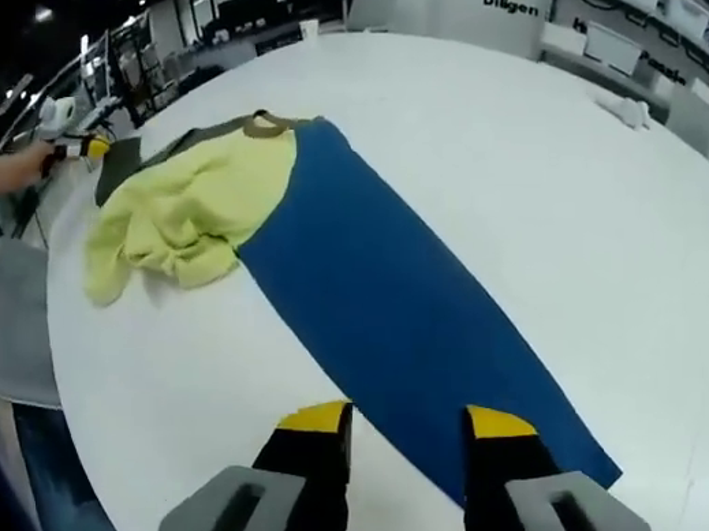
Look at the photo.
estimated depth of the surface at [414, 168]	27.1 cm
estimated depth of the surface at [339, 94]	41.2 cm
estimated depth of the surface at [395, 433]	14.3 cm
estimated depth of the surface at [506, 214]	22.4 cm
